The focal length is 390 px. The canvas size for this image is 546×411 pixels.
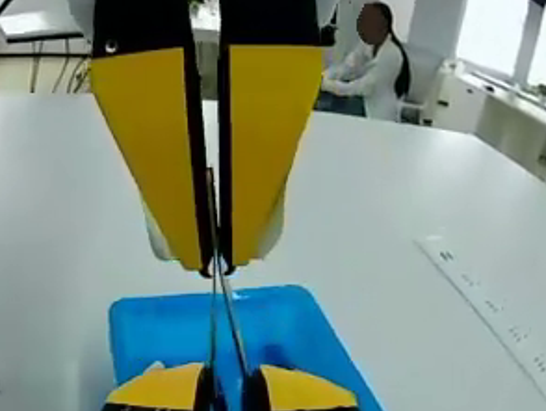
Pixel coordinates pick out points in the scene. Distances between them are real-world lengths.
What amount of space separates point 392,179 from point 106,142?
41.8 centimetres

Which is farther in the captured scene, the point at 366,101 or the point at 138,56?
the point at 366,101

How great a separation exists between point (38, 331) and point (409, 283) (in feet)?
1.05

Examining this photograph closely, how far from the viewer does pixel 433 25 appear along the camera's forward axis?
3759 millimetres

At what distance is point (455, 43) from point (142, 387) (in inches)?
191.33

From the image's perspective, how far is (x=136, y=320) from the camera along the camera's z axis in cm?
20.2

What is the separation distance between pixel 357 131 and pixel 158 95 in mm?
728

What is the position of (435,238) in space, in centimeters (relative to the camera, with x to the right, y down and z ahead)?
(19.7, 4.1, 44.7)

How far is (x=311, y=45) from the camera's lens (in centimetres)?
8.1

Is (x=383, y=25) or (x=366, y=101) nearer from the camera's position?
(x=383, y=25)

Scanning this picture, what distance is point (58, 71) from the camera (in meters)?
3.18

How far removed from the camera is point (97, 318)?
246mm

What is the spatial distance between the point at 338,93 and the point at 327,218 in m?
1.87

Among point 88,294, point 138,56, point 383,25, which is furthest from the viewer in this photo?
point 383,25

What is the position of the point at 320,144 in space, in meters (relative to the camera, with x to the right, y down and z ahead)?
(0.079, -0.101, 0.645)

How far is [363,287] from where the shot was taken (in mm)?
344

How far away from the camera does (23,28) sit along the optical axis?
0.61 meters

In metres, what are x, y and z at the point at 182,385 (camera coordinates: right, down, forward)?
(-0.022, 0.046, 0.091)

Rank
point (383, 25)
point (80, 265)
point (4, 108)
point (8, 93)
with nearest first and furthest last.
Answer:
point (80, 265) < point (4, 108) < point (8, 93) < point (383, 25)

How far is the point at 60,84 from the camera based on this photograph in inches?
112.99

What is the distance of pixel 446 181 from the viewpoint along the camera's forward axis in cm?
63.2

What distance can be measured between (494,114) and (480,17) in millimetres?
2544

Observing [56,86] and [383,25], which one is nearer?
[383,25]
